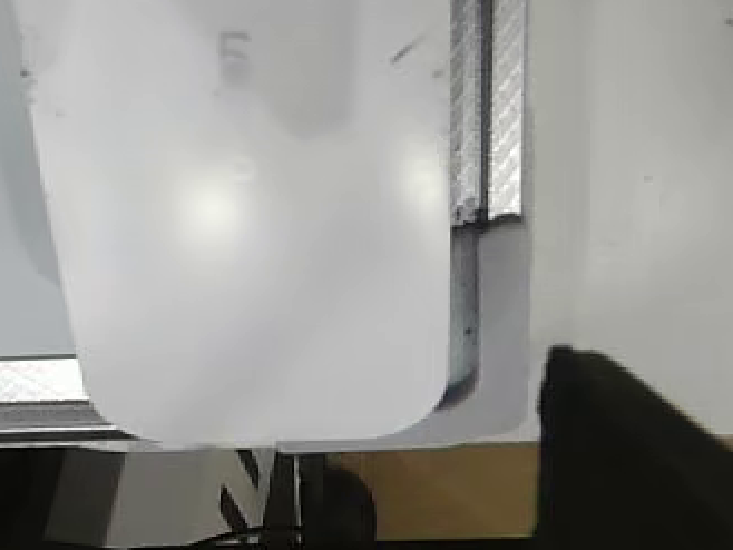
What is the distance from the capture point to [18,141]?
195 millimetres

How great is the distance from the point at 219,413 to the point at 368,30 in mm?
73

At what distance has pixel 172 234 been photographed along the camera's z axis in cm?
16.8

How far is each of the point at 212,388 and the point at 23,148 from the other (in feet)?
0.189

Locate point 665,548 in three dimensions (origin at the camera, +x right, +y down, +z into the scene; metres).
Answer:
(0.022, 0.021, 0.089)

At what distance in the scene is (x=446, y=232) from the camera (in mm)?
170

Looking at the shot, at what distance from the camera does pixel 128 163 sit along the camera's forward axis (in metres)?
0.161

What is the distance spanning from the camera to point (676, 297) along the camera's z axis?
22.7cm

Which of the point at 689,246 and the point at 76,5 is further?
the point at 689,246

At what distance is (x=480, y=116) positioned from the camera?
0.190 metres

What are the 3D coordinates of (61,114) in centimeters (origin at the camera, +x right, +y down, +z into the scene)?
(-4.5, -2.4, 15.7)

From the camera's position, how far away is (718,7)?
0.196 metres

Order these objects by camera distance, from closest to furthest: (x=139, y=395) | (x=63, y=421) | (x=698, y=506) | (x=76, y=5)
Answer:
(x=698, y=506) → (x=76, y=5) → (x=139, y=395) → (x=63, y=421)

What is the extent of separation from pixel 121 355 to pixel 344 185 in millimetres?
49

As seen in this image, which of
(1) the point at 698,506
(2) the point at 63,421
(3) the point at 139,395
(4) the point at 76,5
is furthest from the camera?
(2) the point at 63,421

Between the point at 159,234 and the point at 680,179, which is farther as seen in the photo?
the point at 680,179

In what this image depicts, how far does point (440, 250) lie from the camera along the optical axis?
6.78 inches

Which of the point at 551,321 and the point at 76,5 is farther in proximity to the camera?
the point at 551,321

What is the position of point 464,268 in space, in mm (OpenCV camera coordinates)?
(18, -1, 203)

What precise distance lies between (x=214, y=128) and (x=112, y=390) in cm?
5.3

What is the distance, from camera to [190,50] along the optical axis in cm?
15.4

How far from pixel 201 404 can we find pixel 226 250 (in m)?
0.032
